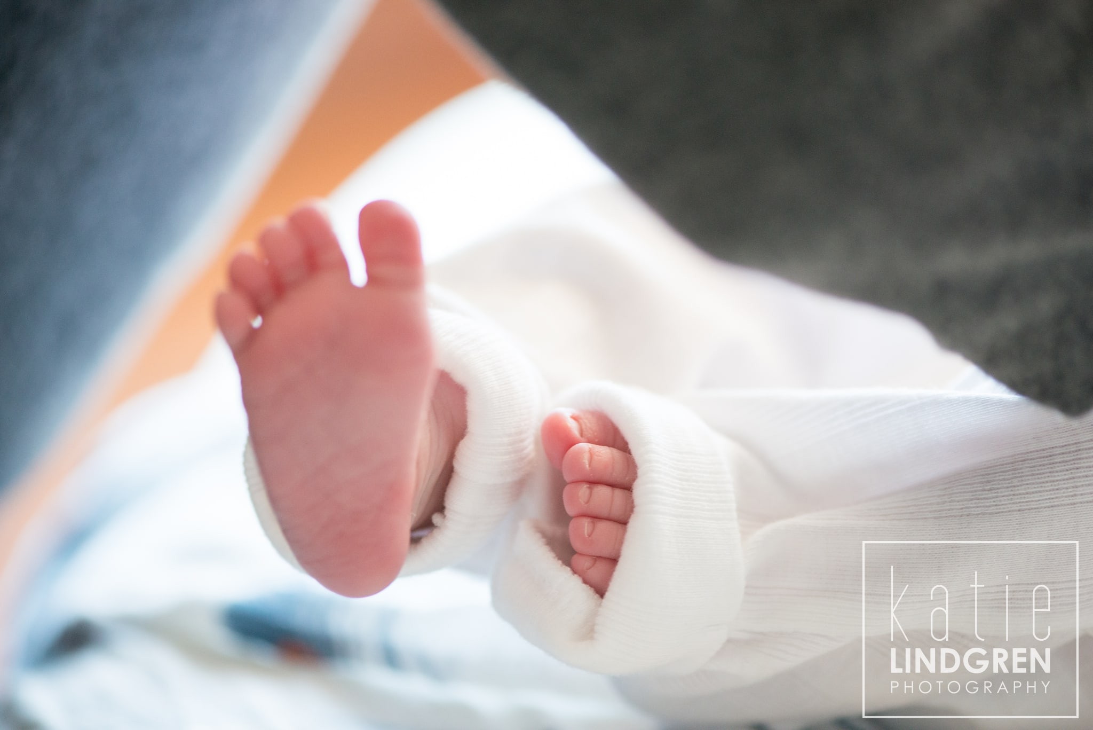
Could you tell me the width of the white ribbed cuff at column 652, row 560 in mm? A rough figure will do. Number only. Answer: 52
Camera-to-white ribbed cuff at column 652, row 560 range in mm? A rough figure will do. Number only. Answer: 220
